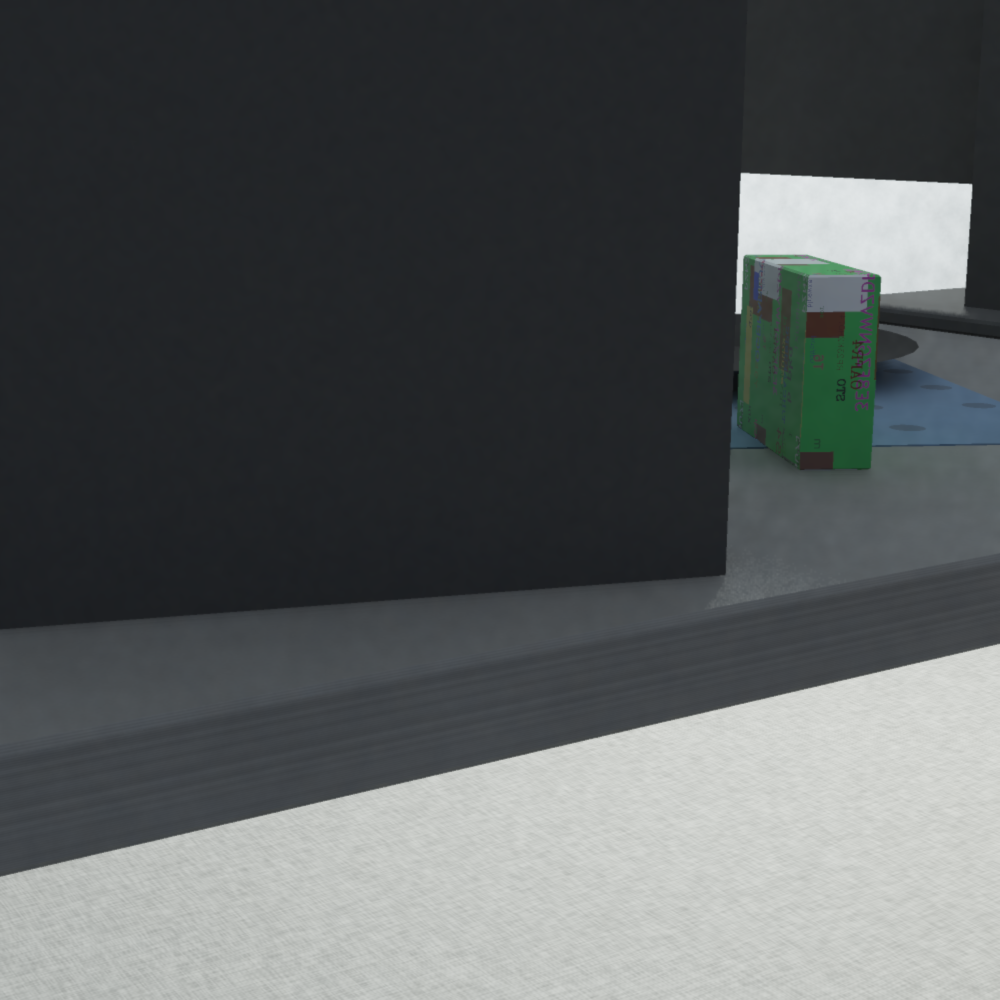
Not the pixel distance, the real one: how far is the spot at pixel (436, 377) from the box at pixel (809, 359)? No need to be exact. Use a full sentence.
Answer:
Measured point to point, the spot at pixel (436, 377) and the box at pixel (809, 359) are 0.22 meters apart.
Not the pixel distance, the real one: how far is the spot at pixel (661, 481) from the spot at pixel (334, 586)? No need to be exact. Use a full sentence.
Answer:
Measured point to point, the spot at pixel (661, 481) and the spot at pixel (334, 586) are 0.10 meters apart.
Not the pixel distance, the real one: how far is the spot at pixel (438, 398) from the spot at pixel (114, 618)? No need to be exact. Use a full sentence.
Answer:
Measured point to point, the spot at pixel (438, 398) and the spot at pixel (114, 618) are 0.10 meters apart.
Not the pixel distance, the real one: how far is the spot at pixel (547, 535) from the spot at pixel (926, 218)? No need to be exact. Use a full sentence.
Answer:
Measured point to point, the spot at pixel (547, 535) and the spot at pixel (926, 218) are 3.13 meters apart.
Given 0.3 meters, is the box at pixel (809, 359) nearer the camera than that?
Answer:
No
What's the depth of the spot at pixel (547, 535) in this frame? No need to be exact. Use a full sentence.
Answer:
From where the picture was taken, the spot at pixel (547, 535) is about 0.48 meters away.
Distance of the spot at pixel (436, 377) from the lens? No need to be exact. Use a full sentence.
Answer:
From the lens, the spot at pixel (436, 377) is about 0.46 meters away.
